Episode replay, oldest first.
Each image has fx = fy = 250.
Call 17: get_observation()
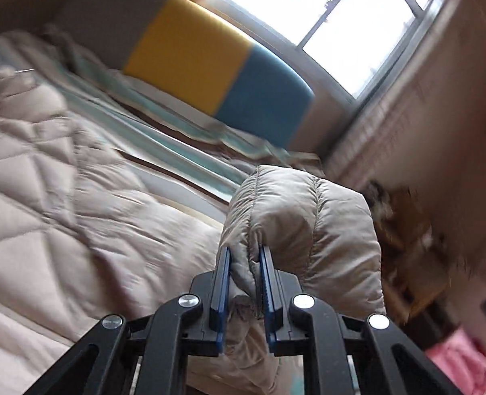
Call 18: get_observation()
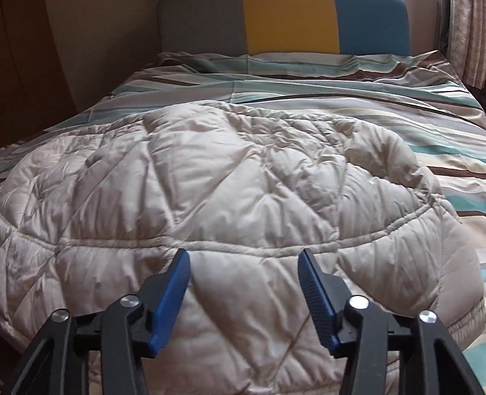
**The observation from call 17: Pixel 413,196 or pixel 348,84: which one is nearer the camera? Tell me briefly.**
Pixel 348,84, I think.

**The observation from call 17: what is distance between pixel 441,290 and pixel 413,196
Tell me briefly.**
88.9 cm

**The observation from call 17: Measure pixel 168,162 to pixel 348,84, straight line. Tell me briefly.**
roughly 129.0 cm

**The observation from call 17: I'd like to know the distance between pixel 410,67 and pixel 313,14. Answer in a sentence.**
It's about 63.0 cm.

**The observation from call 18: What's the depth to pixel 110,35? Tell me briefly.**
110.5 cm or so.

